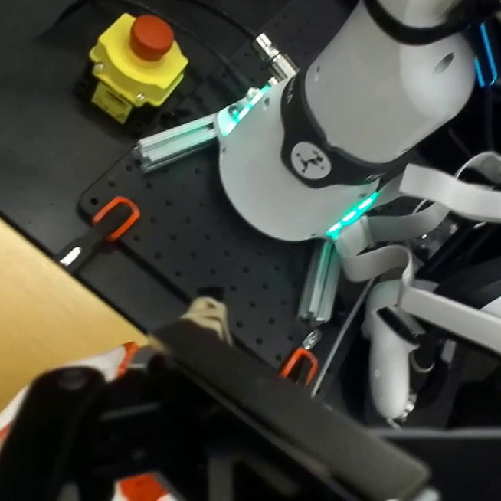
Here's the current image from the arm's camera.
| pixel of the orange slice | No orange slice in view. |
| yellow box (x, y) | x=136, y=72 |
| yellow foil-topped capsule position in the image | No yellow foil-topped capsule in this image. |
